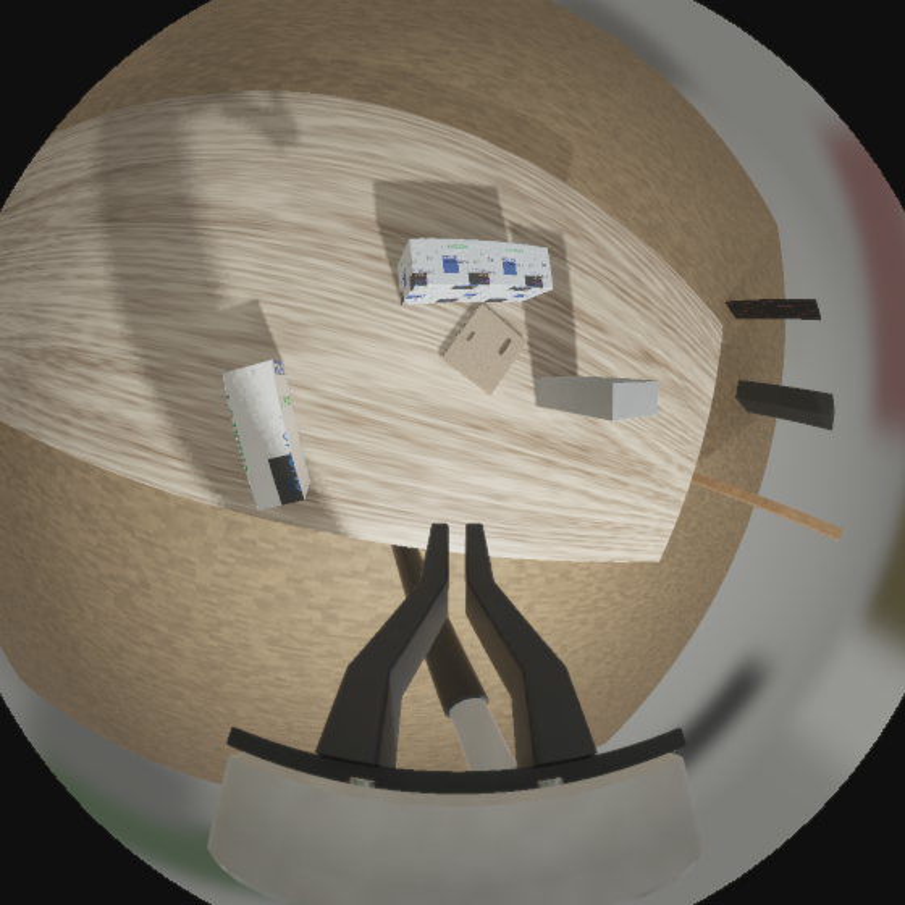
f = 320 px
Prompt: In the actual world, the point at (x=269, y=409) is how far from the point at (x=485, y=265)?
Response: Approx. 0.231m

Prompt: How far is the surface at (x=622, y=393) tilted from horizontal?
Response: Approx. 0°

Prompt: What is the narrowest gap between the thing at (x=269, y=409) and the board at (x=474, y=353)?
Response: Approx. 0.164m

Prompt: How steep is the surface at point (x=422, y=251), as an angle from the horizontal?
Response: Approx. 0°

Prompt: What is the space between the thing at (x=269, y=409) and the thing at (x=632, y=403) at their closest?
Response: Approx. 0.276m

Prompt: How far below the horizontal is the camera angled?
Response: Approx. 68°

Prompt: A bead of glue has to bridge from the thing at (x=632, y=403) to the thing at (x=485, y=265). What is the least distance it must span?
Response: Approx. 0.094m

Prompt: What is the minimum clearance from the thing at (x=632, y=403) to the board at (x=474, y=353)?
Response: Approx. 0.038m

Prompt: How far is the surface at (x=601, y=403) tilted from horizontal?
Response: Approx. 90°

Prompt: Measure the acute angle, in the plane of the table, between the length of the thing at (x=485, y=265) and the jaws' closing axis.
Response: Approx. 5°

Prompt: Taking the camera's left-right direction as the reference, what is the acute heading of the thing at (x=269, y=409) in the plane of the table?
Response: Approx. 81°

